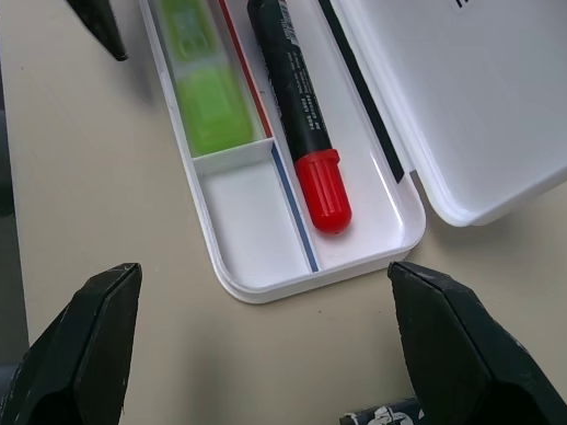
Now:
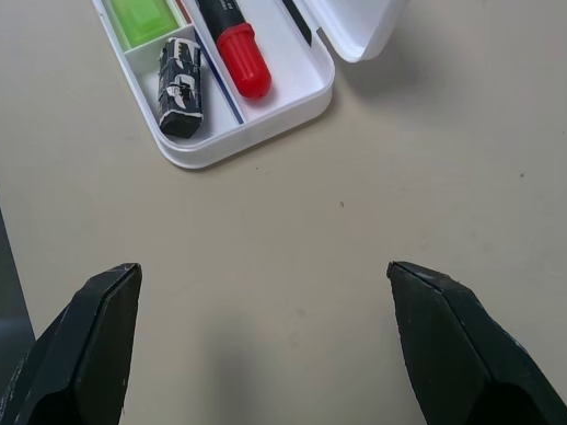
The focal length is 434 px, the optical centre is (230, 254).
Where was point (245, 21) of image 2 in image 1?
[332, 146]
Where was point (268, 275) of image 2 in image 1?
out of view
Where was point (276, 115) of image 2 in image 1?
[353, 266]
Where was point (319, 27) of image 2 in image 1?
[413, 170]
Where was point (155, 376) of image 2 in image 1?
out of view
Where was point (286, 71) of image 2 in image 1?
[367, 209]
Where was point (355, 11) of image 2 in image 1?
[464, 172]
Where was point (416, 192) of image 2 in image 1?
hidden
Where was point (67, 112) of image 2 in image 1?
[116, 208]
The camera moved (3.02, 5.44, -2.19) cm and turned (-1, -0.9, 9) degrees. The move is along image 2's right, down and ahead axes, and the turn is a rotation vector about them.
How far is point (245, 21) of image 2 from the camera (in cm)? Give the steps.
Same point in image 1: (332, 146)
Lens distortion: small
Without the rotation = (332, 146) rotated by (1, 0.9, -9) degrees = (321, 122)
Parallax in y = 122 - 21 = 101 px
Pixels from centre = 122 - 254 = -132 px
Depth = (focal length × move down - pixels from centre × move ahead) / parallax = (434 × 5.44 - (-132) × (-2.19)) / 101 = (2360.96 - 289.08) / 101 = 2071.88 / 101 = 20.5 cm
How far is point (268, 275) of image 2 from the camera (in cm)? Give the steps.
Same point in image 1: out of view, so can't triangulate
Depth by eye ≈ 18.2 cm
